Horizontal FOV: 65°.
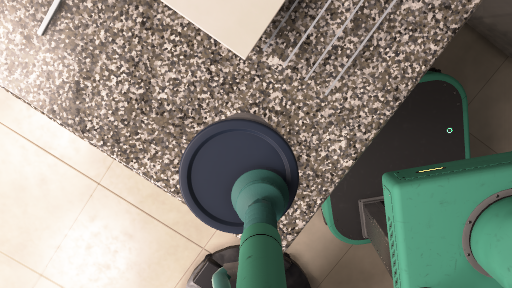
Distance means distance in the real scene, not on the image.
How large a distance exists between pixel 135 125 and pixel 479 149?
55.81 inches

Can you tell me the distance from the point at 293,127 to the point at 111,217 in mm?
1243

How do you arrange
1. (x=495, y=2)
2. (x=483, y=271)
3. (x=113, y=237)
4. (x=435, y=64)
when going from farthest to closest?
(x=113, y=237), (x=435, y=64), (x=495, y=2), (x=483, y=271)

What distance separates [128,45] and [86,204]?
1.20 m

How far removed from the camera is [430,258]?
70.6 centimetres

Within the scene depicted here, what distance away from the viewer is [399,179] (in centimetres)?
69.6

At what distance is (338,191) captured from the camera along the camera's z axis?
133.3 centimetres

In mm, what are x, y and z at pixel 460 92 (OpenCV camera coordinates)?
(639, -161, 1255)

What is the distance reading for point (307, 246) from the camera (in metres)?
1.67

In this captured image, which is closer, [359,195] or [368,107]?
[368,107]

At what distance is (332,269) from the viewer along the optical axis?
1.69 metres

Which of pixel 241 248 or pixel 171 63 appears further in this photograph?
pixel 171 63

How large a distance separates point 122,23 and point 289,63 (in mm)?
255

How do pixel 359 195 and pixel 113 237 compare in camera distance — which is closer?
pixel 359 195

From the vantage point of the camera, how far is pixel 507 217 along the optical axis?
63.1 cm

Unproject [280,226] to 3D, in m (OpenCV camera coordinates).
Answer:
(0.041, 0.138, 0.671)

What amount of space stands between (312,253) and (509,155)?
3.551ft

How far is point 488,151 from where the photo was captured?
157.0 cm

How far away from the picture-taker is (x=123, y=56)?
1.985 ft

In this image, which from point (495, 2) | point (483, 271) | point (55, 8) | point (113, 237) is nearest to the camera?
point (55, 8)

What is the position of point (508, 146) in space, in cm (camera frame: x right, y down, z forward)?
(98.4, 1.0, 156.5)

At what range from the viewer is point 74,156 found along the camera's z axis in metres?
1.58

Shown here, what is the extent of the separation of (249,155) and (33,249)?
1.77 m
